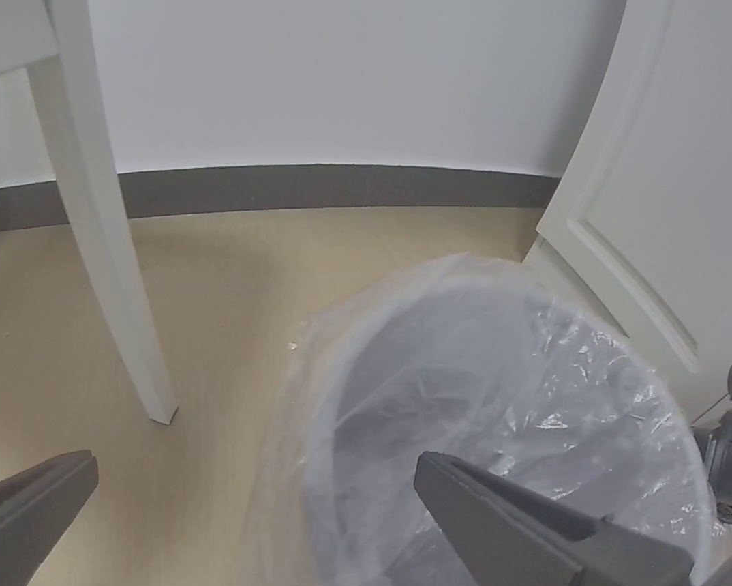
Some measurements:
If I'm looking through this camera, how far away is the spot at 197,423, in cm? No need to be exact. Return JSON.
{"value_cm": 33}
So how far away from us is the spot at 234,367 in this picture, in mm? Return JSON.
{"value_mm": 395}
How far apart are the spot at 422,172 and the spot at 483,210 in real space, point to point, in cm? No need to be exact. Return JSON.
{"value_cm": 21}
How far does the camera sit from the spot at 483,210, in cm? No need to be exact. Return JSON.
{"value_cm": 84}
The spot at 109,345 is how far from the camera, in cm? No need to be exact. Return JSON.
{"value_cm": 36}
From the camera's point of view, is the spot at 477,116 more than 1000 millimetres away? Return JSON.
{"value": false}
